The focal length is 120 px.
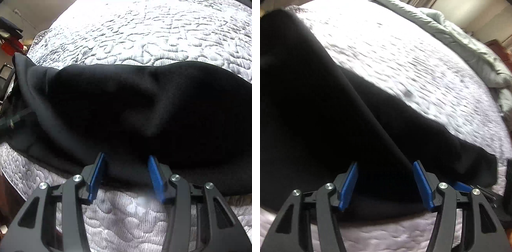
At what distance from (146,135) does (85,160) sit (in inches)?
2.95

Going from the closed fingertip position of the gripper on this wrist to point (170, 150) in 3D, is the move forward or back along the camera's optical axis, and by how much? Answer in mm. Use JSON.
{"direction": "back", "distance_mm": 24}

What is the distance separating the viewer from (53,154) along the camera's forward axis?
0.15m

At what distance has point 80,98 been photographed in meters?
0.13

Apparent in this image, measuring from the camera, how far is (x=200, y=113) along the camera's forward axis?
0.09m

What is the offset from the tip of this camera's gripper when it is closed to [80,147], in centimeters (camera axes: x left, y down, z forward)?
(5.6, -1.4, 0.3)

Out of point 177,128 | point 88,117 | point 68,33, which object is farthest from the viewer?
point 68,33

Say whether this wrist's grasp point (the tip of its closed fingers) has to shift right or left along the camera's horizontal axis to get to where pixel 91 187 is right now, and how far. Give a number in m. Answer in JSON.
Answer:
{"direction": "left", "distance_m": 0.026}

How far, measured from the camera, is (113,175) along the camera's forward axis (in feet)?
0.38

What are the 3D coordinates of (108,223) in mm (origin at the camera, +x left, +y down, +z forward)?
(21, 118, 107)

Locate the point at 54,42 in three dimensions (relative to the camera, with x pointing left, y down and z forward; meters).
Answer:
(0.263, -0.309, 0.296)

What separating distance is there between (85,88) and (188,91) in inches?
4.04

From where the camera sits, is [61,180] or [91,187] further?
[61,180]

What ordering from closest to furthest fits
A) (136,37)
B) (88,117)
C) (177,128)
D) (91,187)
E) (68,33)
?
(91,187), (177,128), (88,117), (136,37), (68,33)

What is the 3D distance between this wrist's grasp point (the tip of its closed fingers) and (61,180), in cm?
10.6

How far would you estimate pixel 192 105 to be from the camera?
0.09 metres

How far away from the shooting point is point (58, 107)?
13.7 cm

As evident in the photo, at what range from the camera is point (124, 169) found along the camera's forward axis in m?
0.12

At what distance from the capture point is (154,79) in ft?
0.35

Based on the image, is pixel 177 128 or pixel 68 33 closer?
pixel 177 128

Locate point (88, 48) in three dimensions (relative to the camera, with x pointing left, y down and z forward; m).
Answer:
(0.074, -0.152, 0.192)

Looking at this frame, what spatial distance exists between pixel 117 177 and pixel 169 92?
3.85 inches

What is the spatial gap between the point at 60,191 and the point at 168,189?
7.5 cm

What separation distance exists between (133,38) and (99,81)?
11.4 cm

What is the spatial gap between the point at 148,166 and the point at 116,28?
0.828ft

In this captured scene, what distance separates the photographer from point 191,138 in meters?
0.10

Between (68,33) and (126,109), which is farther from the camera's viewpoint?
(68,33)
